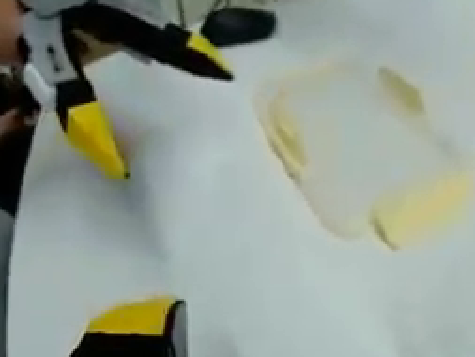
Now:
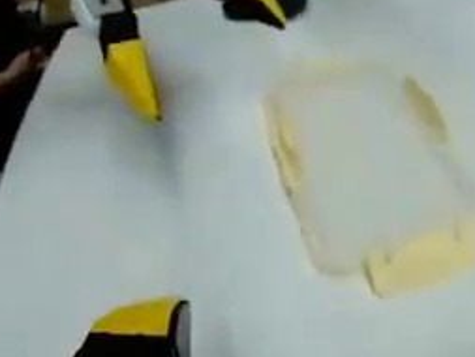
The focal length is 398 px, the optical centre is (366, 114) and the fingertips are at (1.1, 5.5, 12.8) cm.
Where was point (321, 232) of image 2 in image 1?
[329, 202]
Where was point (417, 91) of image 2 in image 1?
[393, 78]
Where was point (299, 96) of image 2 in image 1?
[286, 100]
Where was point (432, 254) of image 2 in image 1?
[430, 206]
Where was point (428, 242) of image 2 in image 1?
[424, 197]
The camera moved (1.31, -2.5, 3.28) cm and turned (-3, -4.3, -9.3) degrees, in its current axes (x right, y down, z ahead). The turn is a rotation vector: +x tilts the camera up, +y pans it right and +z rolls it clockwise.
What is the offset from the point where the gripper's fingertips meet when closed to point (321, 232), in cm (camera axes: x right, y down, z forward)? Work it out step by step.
In image 1: (329, 202)
Lens distortion: small
With the camera's turn undone = (329, 202) rotated by (3, 4.3, 9.3) degrees = (347, 175)
Parallax in y = 175 - 232 = -57 px
Pixels from centre = 175 - 114 = 61 px
Depth = (focal length · move down - pixels from centre · move ahead) / parallax = (398 · (-2.5) - 61 · 3.28) / (-57) = (-995 - 200.08) / (-57) = -1195.08 / (-57) = 21.0 cm
Right of the camera ≈ -2.5 cm
Down from the camera ≈ 6.5 cm
From the fingertips = (right, down, depth) - fingertips = (-2.5, 6.5, 21.0) - (1.1, 5.5, 12.8) = (-3.6, 1.0, 8.2) cm
Between the fingers? no
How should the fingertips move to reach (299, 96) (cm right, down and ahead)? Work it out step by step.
In image 1: (286, 100)
Lens distortion: small
With the camera's turn undone = (286, 100) rotated by (3, 4.3, 9.3) degrees = (321, 69)
Parallax in y = 69 - 96 = -27 px
Pixels from centre = 69 - 114 = -45 px
Depth = (focal length · move down - pixels from centre · move ahead) / parallax = (398 · (-2.5) - (-45) · 3.28) / (-27) = (-995 - (-147.6)) / (-27) = -847.4 / (-27) = 31.4 cm
Right of the camera = (x - centre x) · depth / focal length = (299 - 366) · 31.4 / 398 = -5.3 cm
Down from the camera = (y - centre y) · depth / focal length = (96 - 114) · 31.4 / 398 = -1.4 cm
From the fingertips = (right, down, depth) - fingertips = (-5.3, -1.4, 31.4) - (1.1, 5.5, 12.8) = (-6.4, -6.9, 18.6) cm
Between the fingers? no
